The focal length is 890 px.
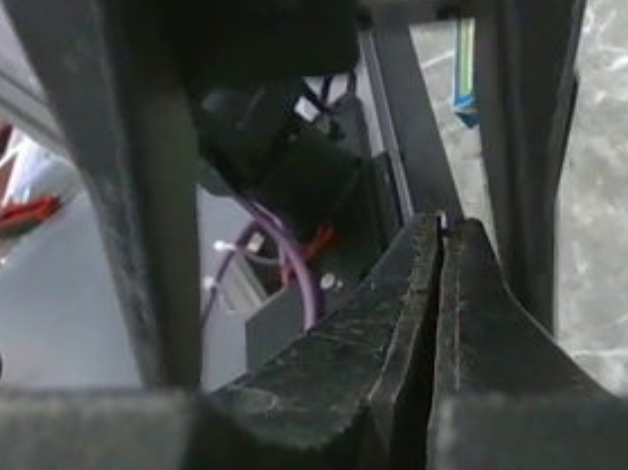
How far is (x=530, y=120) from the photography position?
0.450 ft

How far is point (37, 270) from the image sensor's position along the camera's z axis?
0.920 m

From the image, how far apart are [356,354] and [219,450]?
0.052m

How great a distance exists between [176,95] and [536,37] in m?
0.069

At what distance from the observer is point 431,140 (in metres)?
0.581

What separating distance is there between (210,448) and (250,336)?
559 mm

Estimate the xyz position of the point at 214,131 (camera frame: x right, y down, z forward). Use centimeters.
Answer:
(-5.5, -6.0, 51.9)

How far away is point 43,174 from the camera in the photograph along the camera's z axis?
3.477 ft

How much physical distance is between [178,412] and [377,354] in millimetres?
55

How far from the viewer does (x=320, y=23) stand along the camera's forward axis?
0.179 m

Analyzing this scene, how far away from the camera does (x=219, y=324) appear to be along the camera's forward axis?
631 millimetres

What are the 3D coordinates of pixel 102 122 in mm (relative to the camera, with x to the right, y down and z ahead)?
(-31, -17, 141)

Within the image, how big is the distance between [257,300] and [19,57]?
0.365 metres

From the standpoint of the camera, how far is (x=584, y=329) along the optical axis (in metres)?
0.408

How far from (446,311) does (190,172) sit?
0.082m

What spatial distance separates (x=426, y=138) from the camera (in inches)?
23.13

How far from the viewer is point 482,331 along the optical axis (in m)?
0.094

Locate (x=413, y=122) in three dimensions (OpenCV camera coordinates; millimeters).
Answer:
(69, -78, 610)
